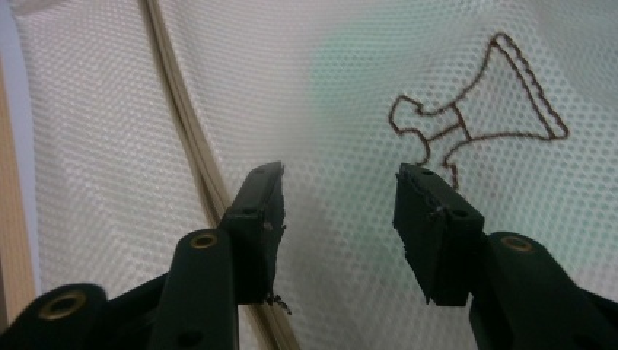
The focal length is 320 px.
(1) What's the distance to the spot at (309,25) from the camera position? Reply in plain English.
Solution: The camera is 187 mm from the spot at (309,25).
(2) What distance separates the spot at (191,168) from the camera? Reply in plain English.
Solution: The spot at (191,168) sits about 151 mm away.
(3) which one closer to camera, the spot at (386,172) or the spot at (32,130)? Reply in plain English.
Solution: That's the spot at (386,172).
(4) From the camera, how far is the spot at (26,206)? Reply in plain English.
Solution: That's 158 mm.
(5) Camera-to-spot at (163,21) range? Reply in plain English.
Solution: About 184 mm from the camera.
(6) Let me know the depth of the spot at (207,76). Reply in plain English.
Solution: Its depth is about 171 mm.
